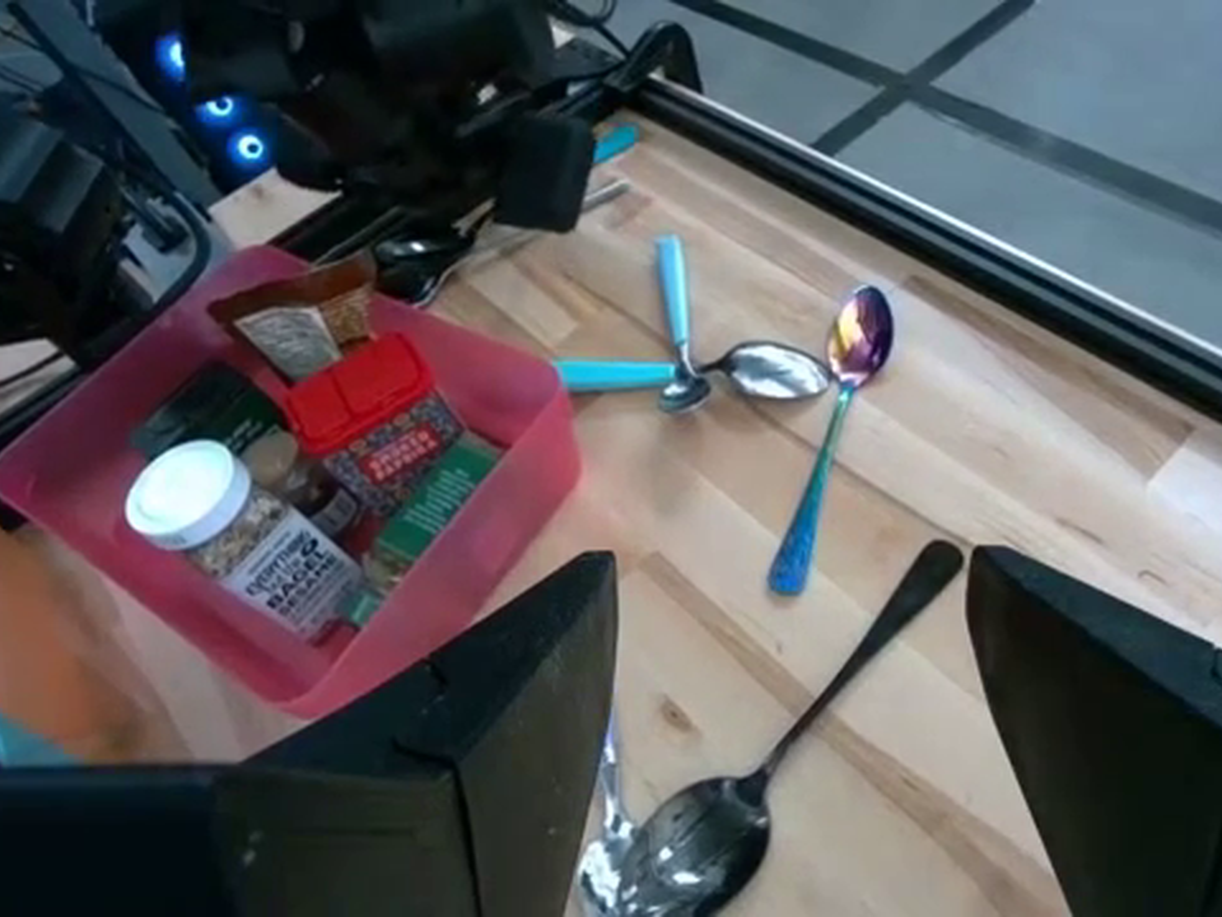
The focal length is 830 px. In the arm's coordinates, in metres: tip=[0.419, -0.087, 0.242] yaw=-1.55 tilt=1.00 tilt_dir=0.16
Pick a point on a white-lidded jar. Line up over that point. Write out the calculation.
White-lidded jar: at (202, 510)
Spot straight below the gripper: (902, 887)
Gap right in the picture: about -0.248 m
Gap up in the picture: about 0.120 m
Picture right, in the arm's axes = (cos(yaw), sin(yaw)) = (cos(-1.55), sin(-1.55)) = (0.021, -1.000)
Picture up, in the arm's axes = (-sin(yaw), cos(yaw)) = (1.000, 0.021)
Move = gap right * picture right + gap up * picture up = -0.248 * (0.021, -1.000) + 0.120 * (1.000, 0.021) = (0.115, 0.251) m
New position = tip + move = (0.419, -0.087) + (0.115, 0.251) = (0.534, 0.164) m
Length of the move = sqrt(0.115^2 + 0.251^2) = 0.276 m
Lined up before the move (within 0.02 m)? 0.276 >= 0.02, so no
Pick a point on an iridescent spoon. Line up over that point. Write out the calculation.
Iridescent spoon: at (864, 329)
Spot straight below the gripper: (902, 887)
Gap right in the picture: about 0.012 m, ignoring height (the point only appears left of the landing spot because of the viewpoint)
Gap up in the picture: about 0.262 m
Picture right, in the arm's axes = (cos(yaw), sin(yaw)) = (cos(-1.55), sin(-1.55)) = (0.021, -1.000)
Picture up, in the arm's axes = (-sin(yaw), cos(yaw)) = (1.000, 0.021)
Move = gap right * picture right + gap up * picture up = 0.012 * (0.021, -1.000) + 0.262 * (1.000, 0.021) = (0.262, -0.006) m
New position = tip + move = (0.419, -0.087) + (0.262, -0.006) = (0.681, -0.093) m
Length of the move = sqrt(0.262^2 + (-0.006)^2) = 0.262 m
Lined up before the move (within 0.02 m)? 0.262 >= 0.02, so no
